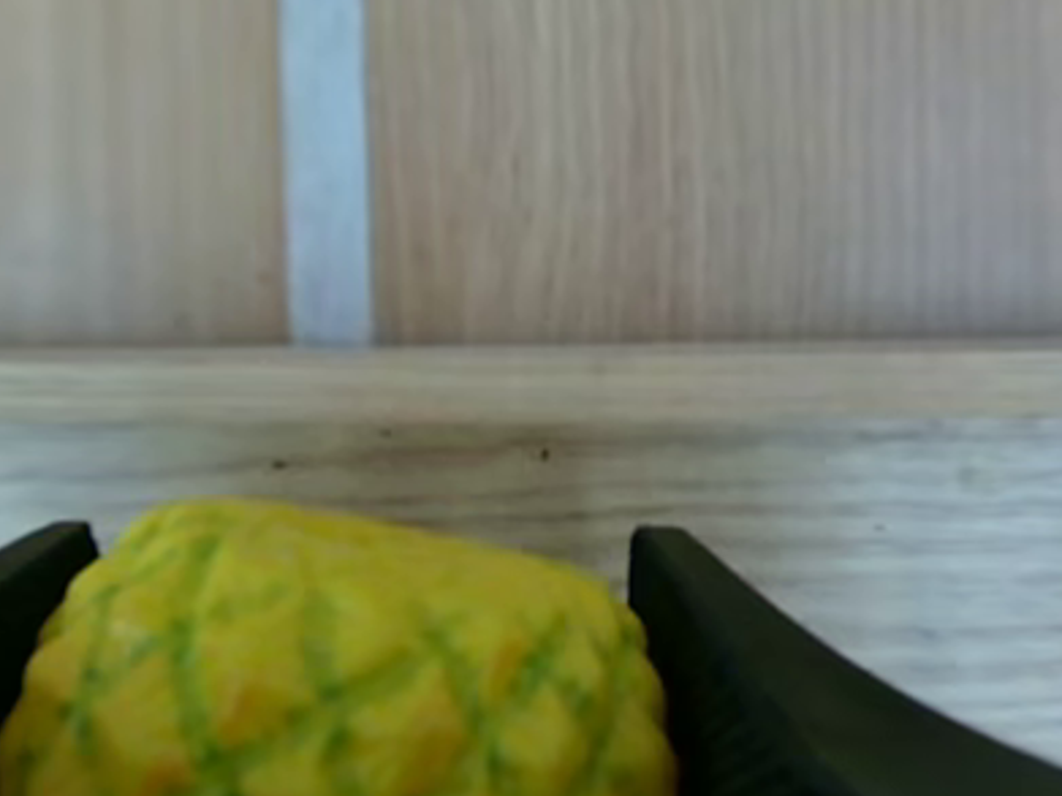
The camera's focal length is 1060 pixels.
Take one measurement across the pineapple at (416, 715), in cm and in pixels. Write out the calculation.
Actual size ≈ 5.6 cm
Opposite edges: (12, 715), (661, 715)
Size in the image = 661 − 12 = 649 px
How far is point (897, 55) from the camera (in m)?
0.148
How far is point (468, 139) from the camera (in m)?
0.152
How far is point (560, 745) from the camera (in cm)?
8.3
